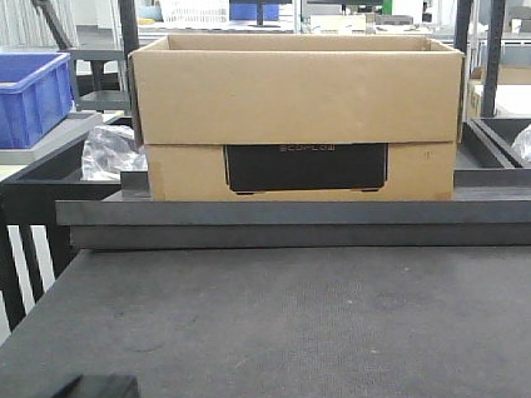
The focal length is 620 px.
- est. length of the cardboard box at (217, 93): 0.446 m.
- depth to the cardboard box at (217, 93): 0.847 m.
